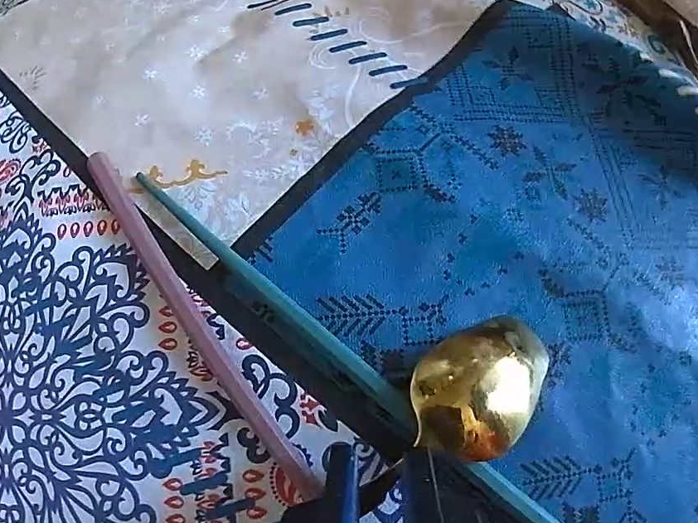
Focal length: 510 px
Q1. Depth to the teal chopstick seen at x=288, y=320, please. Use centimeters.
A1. 14.3 centimeters

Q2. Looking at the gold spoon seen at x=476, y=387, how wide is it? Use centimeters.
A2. 3.4 centimeters

